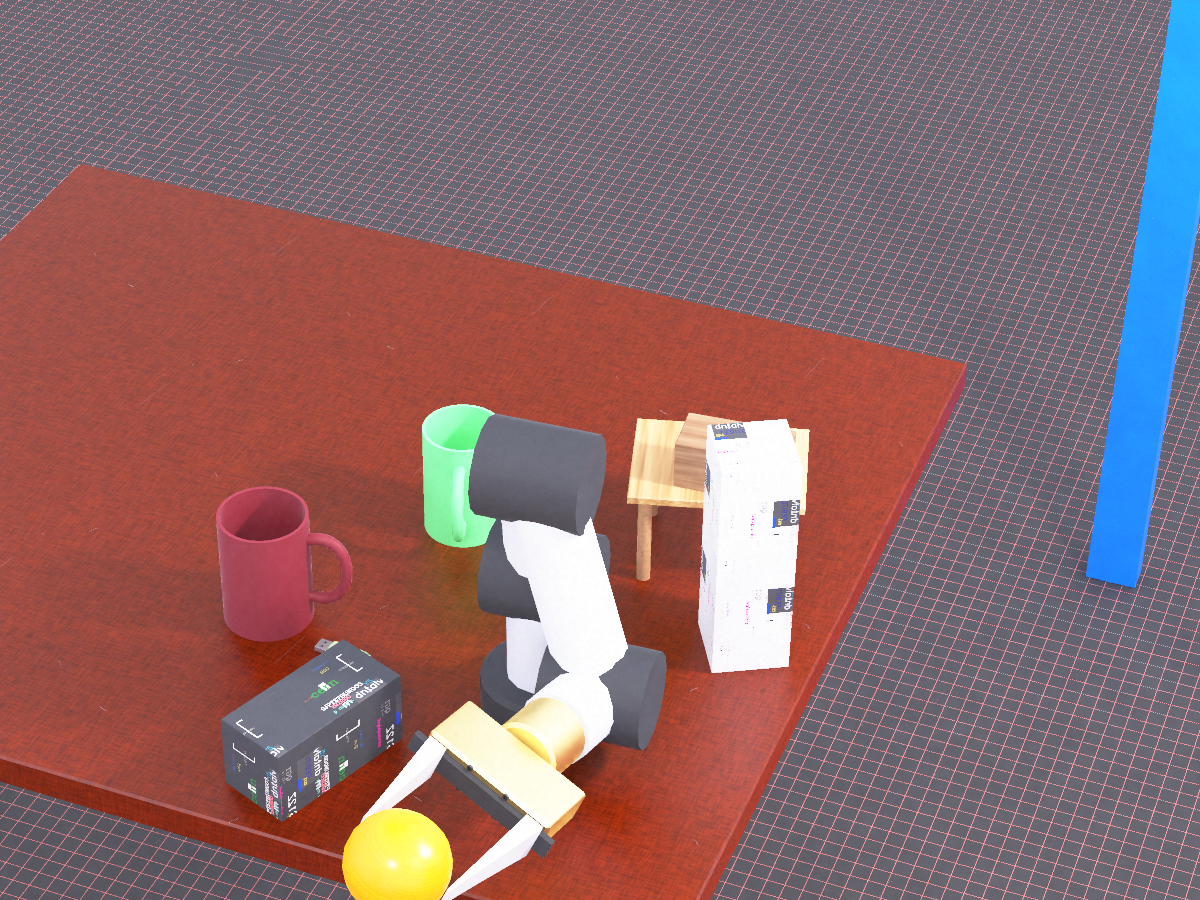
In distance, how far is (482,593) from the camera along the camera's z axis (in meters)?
2.238

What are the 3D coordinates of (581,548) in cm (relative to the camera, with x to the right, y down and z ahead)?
(-1.4, 7.5, 217.8)

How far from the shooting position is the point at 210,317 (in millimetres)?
2780

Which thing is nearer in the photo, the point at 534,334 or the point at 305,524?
the point at 305,524

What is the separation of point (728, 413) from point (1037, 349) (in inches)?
59.07

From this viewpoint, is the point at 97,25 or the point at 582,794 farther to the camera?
the point at 97,25

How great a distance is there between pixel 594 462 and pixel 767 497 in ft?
0.564

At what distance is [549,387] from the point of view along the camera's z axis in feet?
8.842

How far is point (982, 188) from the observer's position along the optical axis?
14.519 ft

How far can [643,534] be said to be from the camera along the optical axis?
7.994 ft

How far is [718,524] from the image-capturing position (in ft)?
7.486

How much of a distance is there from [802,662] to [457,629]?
29.0 cm

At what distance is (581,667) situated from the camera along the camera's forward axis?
2.206m

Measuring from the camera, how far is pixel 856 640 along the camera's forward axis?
3.559 metres

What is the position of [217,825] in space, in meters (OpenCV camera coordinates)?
(-0.296, 0.291, 2.227)

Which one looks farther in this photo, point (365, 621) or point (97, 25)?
point (97, 25)

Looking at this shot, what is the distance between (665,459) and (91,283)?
2.270 feet
